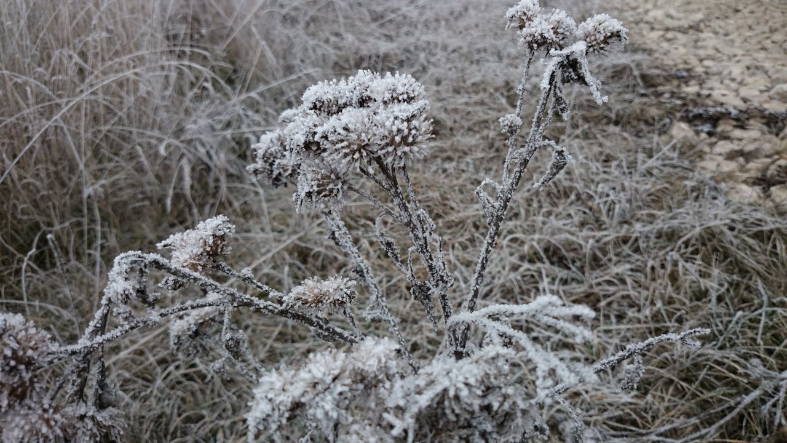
Input: Which of the frosted flower cluster @ x=398, y=397 and the frost-covered stem @ x=202, y=283 is at the greater distance from the camera?
A) the frost-covered stem B) the frosted flower cluster
Output: A
Input: Could you estimate how far the dried flower head @ x=325, y=387 is from the camera?
A) 3.3 inches B) 5.0 inches C) 11.8 inches D) 7.7 inches
Output: D
Input: Distance from the frosted flower cluster @ x=398, y=397 to the dry plant stem @ x=505, y=201?
A) 4.4 inches B) 9.2 inches
Output: A
Input: What's the distance from my viewpoint to the spot at x=550, y=37?
A) 6.0 inches B) 3.5 inches C) 10.1 inches
Output: C
Input: the dry plant stem @ x=505, y=201 vs the spot at x=382, y=146, which is further away
A) the dry plant stem @ x=505, y=201 B) the spot at x=382, y=146
Output: A
Input: Estimate the distance between the camera and the spot at x=363, y=142.
A) 15.2 inches B) 5.3 inches C) 25.8 inches D) 9.0 inches
Output: D
Input: Between the frost-covered stem @ x=202, y=283 and the dried flower head @ x=325, y=387, how far is it?
A) 7.5 inches B) 4.6 inches C) 2.8 inches D) 1.7 inches
Output: C
Input: Does the spot at x=416, y=133 sit beyond the 5 inches mark from the camera?
A) Yes B) No
Output: A
